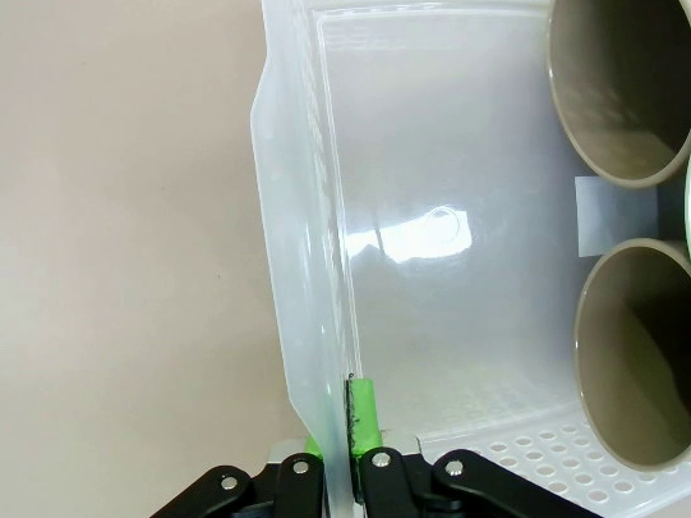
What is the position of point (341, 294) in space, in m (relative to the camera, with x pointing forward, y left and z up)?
(0.212, 0.002, -0.016)

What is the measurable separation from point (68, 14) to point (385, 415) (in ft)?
0.920

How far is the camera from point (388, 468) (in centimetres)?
10.2

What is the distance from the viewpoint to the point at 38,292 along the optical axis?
0.764 feet

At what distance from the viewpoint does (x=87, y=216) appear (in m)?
0.223

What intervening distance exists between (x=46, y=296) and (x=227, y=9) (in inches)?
7.48

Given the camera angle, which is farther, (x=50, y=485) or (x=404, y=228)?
(x=50, y=485)

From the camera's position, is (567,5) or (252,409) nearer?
(567,5)

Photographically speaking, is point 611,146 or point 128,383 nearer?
point 611,146

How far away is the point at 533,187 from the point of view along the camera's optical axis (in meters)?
0.200

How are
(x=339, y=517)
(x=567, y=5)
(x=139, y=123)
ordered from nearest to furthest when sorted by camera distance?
(x=339, y=517)
(x=567, y=5)
(x=139, y=123)

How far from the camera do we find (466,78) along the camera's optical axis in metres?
0.192

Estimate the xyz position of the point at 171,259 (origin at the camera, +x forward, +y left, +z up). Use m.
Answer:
(0.223, 0.088, 0.000)

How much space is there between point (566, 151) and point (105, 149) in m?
0.230

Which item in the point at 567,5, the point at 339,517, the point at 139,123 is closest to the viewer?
the point at 339,517

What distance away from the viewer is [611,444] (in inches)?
6.30

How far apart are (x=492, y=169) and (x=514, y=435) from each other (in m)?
0.130

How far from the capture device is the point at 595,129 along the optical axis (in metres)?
0.170

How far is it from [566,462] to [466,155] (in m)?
0.148

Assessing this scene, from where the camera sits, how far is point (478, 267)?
0.208 meters

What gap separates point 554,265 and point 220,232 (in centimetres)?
16.3

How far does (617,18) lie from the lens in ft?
0.496

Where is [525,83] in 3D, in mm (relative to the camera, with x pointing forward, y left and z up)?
(191, -83, 80)
